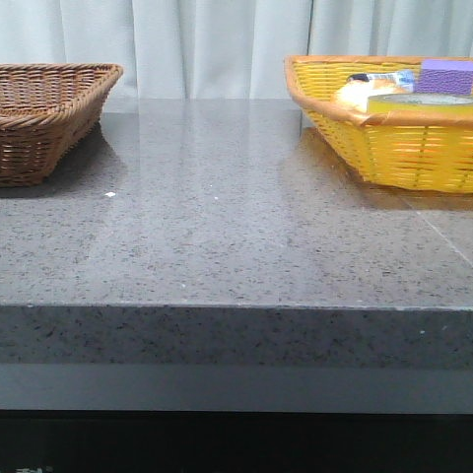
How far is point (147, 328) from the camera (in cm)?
25.7
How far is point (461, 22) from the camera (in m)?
0.822
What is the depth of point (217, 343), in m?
0.259
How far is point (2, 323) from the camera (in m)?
0.257
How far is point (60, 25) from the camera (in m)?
0.798
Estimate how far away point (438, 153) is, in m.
0.346
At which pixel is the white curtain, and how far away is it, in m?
(163, 49), 0.800 m
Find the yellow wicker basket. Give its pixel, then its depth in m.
(460, 152), 0.344 m
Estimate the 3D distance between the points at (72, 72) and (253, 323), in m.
0.525
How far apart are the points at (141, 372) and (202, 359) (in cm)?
4.9
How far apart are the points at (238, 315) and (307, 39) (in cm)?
67.5
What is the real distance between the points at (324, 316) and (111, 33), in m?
0.694
